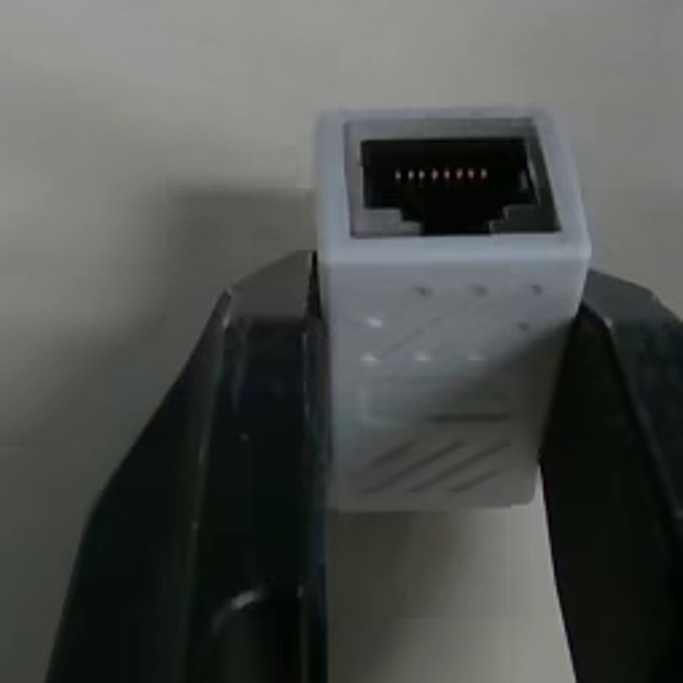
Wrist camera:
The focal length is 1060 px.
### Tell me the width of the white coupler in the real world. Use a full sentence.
From the image, the width of the white coupler is estimated at 2.0 centimetres.

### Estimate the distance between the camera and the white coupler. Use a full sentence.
The distance from the camera to the white coupler is 8.1 centimetres.

